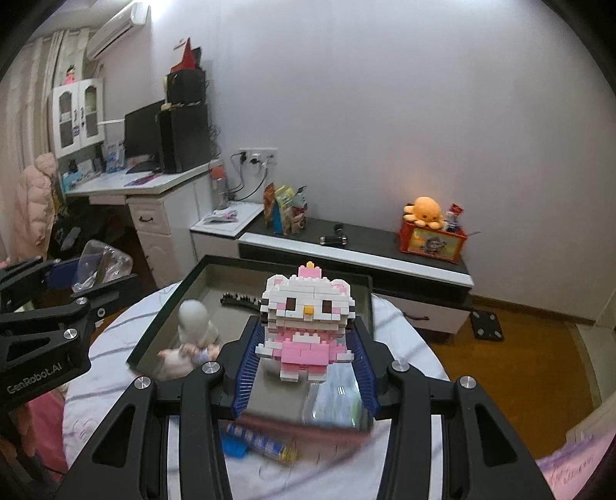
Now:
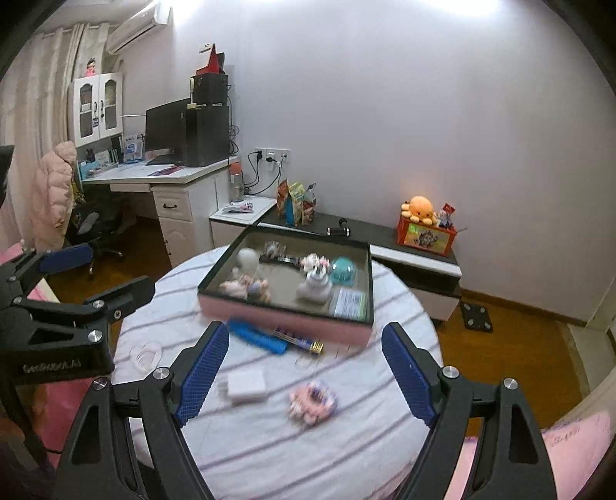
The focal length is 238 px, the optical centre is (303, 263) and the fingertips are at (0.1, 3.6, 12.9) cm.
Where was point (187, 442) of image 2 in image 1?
out of view
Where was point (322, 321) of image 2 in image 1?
[295, 427]
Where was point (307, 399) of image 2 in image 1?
out of view
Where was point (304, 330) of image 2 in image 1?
[270, 430]
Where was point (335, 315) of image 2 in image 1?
[313, 421]
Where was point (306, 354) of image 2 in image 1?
[273, 461]
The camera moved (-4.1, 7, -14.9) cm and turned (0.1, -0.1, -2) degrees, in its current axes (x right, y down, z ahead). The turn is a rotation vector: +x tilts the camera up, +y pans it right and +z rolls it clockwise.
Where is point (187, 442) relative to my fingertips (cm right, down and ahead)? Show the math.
Match in image 1: out of view, so can't triangulate
Depth by eye: about 19.9 cm
Right of the camera: about -13.9 cm
Down from the camera: about 21.4 cm
From the fingertips = (right, down, depth) - fingertips = (-13.9, 21.4, 19.9) - (0.1, 3.6, 12.9) = (-14.0, 17.8, 7.0) cm
Is that point where the fingertips would close? no
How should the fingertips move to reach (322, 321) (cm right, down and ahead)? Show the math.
Match in image 1: (295, 427)
Lens distortion: too large to triangulate
Depth by eye: about 33.0 cm
Right of the camera: about 2.8 cm
Down from the camera: about 8.2 cm
From the fingertips = (right, down, depth) - fingertips = (2.8, 8.2, 33.0) - (0.1, 3.6, 12.9) = (2.7, 4.6, 20.1) cm
Is that point where the fingertips would close? no
